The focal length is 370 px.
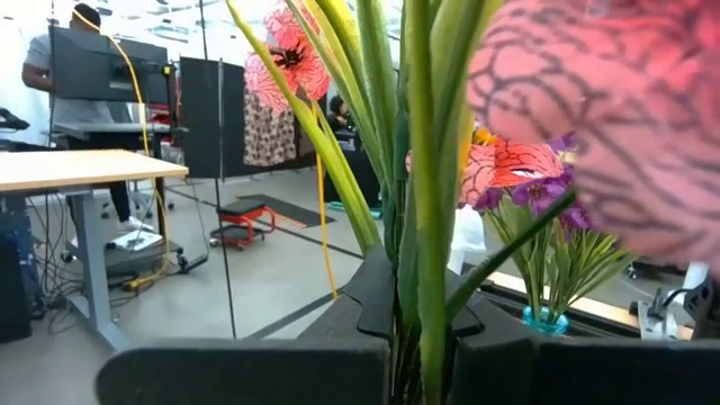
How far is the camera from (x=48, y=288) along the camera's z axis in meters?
2.032

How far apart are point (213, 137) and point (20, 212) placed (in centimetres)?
330.8

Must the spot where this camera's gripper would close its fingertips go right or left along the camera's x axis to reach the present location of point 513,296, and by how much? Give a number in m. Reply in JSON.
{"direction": "right", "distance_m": 0.272}

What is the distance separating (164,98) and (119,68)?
272 millimetres

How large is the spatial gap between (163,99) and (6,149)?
35.05 inches

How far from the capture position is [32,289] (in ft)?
6.116

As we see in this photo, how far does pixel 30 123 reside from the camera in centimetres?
217.6

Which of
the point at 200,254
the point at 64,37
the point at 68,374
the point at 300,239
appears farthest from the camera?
the point at 300,239

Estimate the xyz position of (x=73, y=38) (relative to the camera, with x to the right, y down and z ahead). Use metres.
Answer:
(-1.547, -0.896, 1.928)

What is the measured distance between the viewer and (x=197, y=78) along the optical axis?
15.237 ft

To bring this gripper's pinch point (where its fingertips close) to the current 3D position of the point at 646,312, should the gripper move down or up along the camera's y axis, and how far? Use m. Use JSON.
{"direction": "down", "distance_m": 0.167}

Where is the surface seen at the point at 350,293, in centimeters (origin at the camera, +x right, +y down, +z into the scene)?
(-0.3, 1.8, 7.5)

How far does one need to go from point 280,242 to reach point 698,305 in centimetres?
296.6

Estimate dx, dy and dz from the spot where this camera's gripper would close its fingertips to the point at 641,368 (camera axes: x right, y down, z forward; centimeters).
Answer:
(1.6, -0.4, -7.5)

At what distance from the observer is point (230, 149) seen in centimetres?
526.8

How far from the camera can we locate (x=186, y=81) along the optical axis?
14.813 feet

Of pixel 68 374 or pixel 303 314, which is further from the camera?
pixel 303 314

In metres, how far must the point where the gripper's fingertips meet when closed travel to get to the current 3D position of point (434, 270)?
0.039

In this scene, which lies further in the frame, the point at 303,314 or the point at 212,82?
the point at 212,82

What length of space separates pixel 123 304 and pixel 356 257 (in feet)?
5.394

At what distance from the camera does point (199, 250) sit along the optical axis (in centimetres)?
281.5

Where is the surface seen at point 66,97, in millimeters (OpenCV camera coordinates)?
(-1610, -593, 1959)

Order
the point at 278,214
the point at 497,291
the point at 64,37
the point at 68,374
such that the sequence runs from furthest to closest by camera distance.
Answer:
1. the point at 278,214
2. the point at 64,37
3. the point at 68,374
4. the point at 497,291

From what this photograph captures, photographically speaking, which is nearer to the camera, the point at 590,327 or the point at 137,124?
the point at 590,327

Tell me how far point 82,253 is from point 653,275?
3.983 meters

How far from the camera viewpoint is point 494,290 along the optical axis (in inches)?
27.44

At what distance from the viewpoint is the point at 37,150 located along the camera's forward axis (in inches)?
83.51
